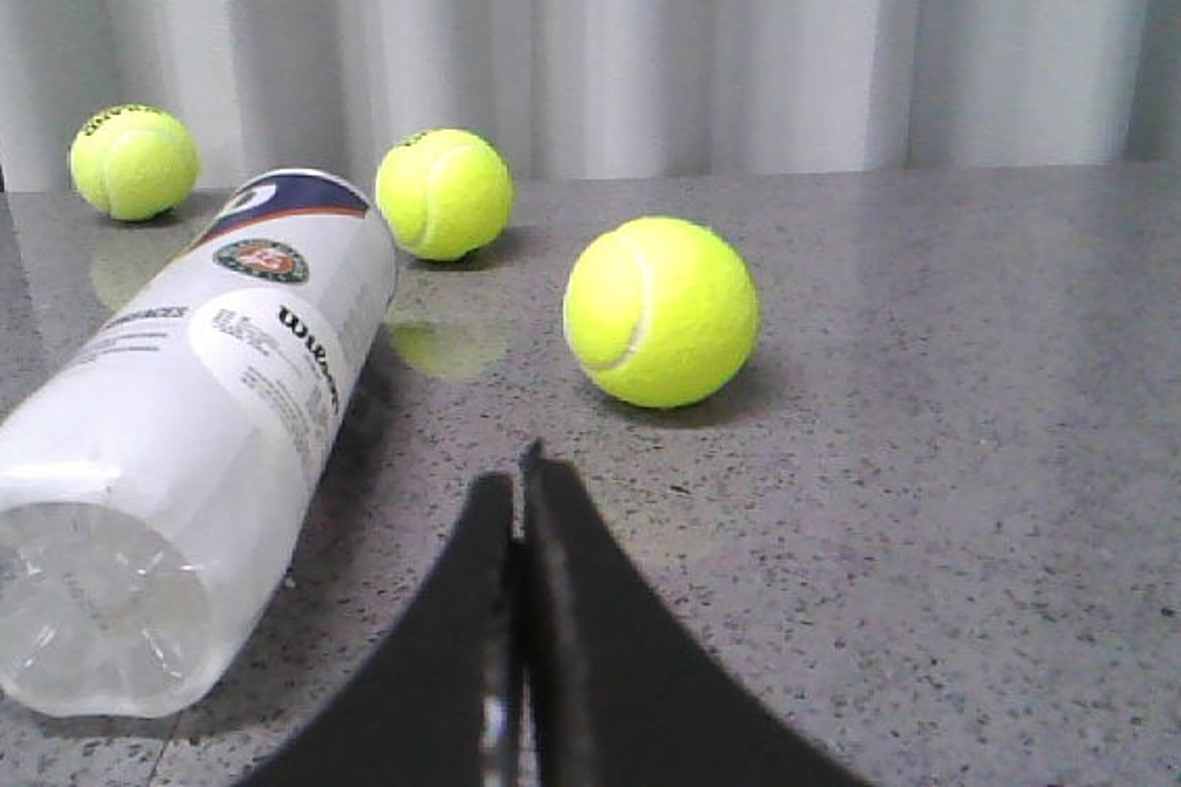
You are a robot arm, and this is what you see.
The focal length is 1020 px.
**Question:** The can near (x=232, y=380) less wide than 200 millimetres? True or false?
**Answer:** true

